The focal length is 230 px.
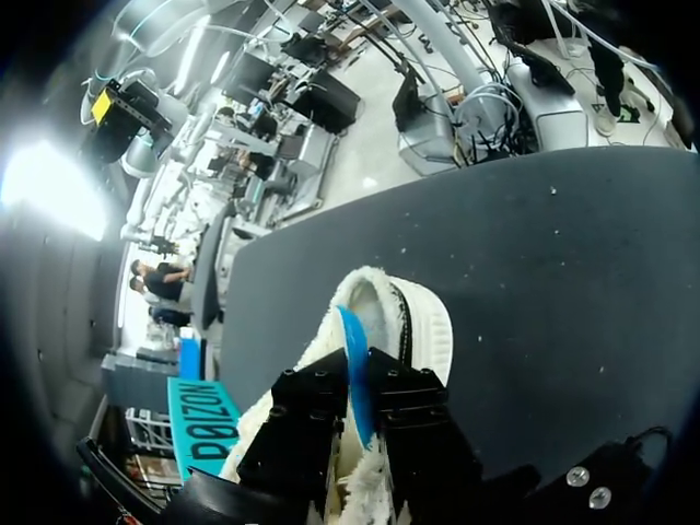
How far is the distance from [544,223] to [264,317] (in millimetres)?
375

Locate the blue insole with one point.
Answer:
[350, 340]

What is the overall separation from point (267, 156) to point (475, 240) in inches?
93.28

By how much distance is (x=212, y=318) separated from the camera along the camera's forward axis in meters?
1.026

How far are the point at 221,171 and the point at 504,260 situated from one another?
3.849 metres

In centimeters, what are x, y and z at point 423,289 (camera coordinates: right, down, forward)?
(4.3, 1.3, 14.3)

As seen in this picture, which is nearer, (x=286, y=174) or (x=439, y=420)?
(x=439, y=420)

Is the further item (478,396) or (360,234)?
(360,234)

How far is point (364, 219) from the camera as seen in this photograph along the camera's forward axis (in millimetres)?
230

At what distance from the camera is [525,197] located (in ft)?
0.391

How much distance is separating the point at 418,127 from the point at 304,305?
0.852 meters

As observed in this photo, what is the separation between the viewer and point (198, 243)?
2.124 metres

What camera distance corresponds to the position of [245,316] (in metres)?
0.419

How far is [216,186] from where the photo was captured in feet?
10.384

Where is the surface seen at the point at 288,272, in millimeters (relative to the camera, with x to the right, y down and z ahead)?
(-97, 6, 320)

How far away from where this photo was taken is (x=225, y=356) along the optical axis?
487 mm

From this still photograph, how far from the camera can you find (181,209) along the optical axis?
223.8 cm

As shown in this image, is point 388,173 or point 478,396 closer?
point 478,396
